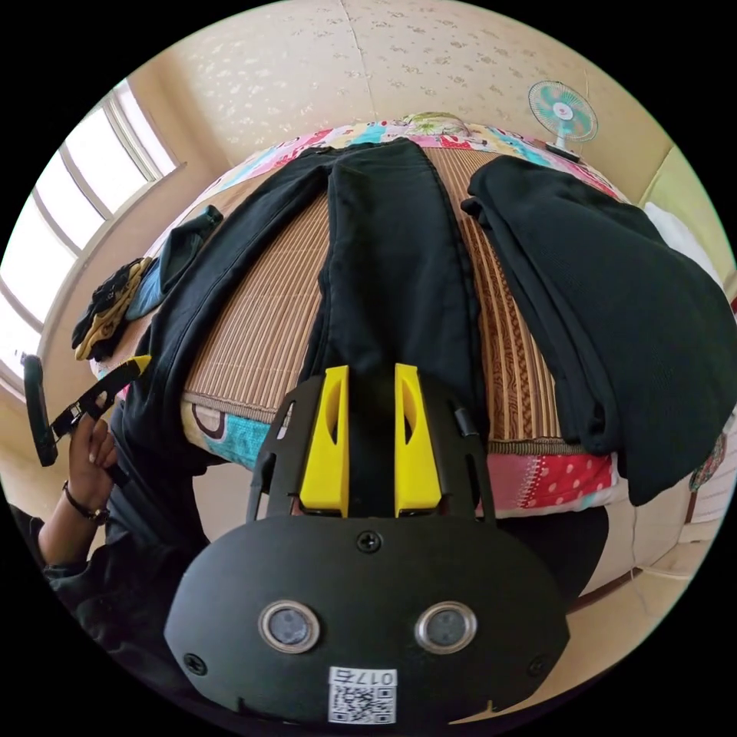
Compare the point at 464,327 with the point at 477,227: which one is closer to the camera? Answer in a sentence. Between the point at 464,327 and the point at 477,227, the lens is nearest to the point at 464,327.
Need to know the nearer one: the point at 529,214 or the point at 242,249. Answer in a sentence. In the depth comparison of the point at 529,214 and the point at 242,249, the closer one is the point at 529,214.
Of the point at 262,371 and the point at 483,383, which is a longer way from the camera? Answer in a sentence. When the point at 262,371 and the point at 483,383 are compared by camera distance, the farther is the point at 262,371.
What depth does the camera see the point at 533,487 at? Answer in a sentence. The estimated depth of the point at 533,487 from the camera is 12.8 centimetres.
